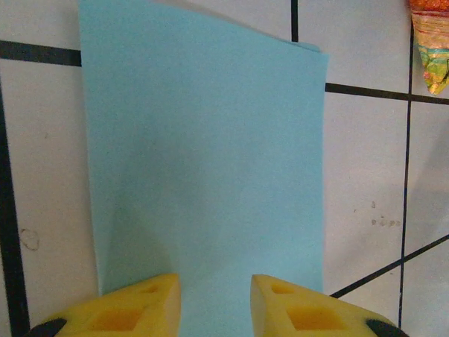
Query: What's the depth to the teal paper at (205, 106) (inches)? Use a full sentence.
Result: The camera sees the teal paper at (205, 106) at a depth of 3.8 in.
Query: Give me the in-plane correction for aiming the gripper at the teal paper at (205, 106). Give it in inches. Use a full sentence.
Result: Aligning the claw with the teal paper at (205, 106) in the end effector's frame takes 0.1 in to the left and 2.0 in up.
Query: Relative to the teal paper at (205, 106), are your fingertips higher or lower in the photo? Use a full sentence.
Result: In the photo, the fingertips appear lower than the teal paper at (205, 106).
